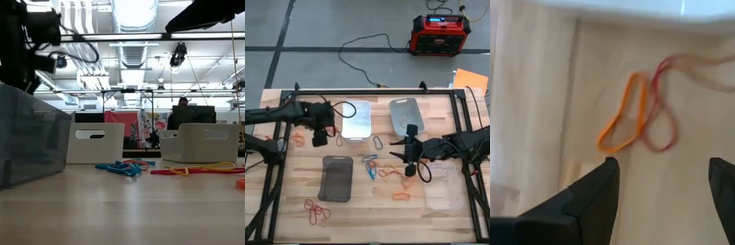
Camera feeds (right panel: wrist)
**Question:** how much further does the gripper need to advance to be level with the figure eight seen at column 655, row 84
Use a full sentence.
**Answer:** The axial distance from the jaws to the figure eight seen at column 655, row 84 is 4 in.

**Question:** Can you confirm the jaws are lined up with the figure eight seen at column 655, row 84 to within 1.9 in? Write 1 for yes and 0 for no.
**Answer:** 1

